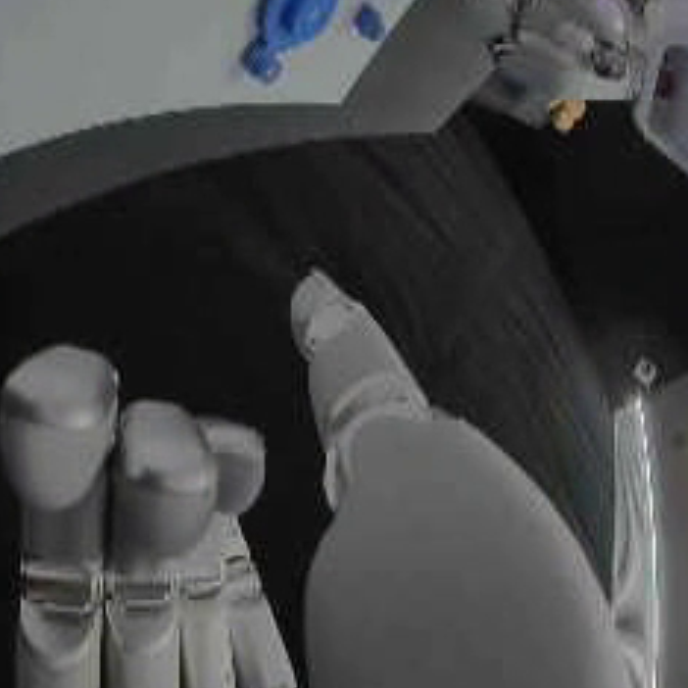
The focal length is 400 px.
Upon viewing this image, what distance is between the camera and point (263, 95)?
0.30 meters

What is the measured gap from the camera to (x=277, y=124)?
357 mm

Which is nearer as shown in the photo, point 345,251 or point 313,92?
point 313,92

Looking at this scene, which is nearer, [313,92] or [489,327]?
[313,92]

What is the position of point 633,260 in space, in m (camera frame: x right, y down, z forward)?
(2.042, -0.595, 2.476)

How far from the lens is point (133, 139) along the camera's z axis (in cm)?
22.8

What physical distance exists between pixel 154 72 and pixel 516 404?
158.8 cm

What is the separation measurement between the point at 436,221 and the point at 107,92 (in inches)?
58.43

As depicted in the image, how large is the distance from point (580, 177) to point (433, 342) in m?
2.05

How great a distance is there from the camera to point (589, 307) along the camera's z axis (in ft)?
8.87

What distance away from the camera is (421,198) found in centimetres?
154.4

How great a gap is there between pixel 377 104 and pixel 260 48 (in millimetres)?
277

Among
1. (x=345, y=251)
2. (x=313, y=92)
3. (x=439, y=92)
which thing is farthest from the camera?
(x=345, y=251)

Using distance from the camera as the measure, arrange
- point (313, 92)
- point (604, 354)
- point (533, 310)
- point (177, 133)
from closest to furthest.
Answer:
point (177, 133) < point (313, 92) < point (533, 310) < point (604, 354)

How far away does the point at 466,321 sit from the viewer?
4.744ft

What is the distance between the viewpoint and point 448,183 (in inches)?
70.65

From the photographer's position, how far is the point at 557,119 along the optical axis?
6.289 feet

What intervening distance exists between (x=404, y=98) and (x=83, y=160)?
1.431 ft

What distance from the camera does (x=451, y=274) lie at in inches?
58.65

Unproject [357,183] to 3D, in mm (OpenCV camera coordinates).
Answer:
(47, -414, 1273)

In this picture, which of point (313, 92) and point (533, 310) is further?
point (533, 310)

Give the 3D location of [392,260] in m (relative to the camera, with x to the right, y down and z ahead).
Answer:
(0.151, -0.211, 1.247)

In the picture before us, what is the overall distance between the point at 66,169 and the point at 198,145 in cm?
11.4
